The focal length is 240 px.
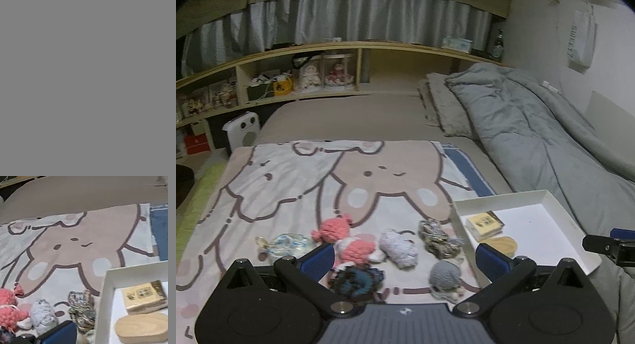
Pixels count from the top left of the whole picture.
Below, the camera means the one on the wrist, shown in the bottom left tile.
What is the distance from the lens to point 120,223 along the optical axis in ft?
2.114

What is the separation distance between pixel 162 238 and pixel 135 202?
0.277m

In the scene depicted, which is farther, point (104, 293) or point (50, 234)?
point (50, 234)

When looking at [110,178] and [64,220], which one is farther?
[110,178]

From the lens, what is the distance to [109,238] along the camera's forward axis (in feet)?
2.011

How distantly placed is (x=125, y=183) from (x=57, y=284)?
0.575 m

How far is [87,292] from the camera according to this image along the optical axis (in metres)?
0.462

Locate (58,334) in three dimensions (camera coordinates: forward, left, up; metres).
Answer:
(0.112, 0.014, -0.036)

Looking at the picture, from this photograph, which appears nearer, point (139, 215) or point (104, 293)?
point (104, 293)

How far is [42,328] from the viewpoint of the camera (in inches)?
16.49

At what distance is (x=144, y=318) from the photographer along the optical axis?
36.3 cm

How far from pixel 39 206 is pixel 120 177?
1.196ft

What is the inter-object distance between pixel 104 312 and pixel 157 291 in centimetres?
9.8

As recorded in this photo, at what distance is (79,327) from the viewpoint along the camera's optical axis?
0.407 metres

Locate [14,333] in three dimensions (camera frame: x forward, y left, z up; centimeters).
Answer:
(44.7, 14.7, -14.2)

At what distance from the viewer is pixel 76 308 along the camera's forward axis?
42.9cm

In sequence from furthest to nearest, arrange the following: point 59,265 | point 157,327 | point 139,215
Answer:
point 139,215 → point 59,265 → point 157,327

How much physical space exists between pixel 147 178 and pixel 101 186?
7.47 inches

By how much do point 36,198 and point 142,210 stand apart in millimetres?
544

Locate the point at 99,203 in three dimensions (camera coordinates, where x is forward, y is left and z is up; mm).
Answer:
(827, -51, 199)

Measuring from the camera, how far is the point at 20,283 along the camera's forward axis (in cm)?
57.7

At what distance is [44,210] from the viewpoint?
0.893 metres

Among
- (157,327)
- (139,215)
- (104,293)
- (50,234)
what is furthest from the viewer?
(50,234)
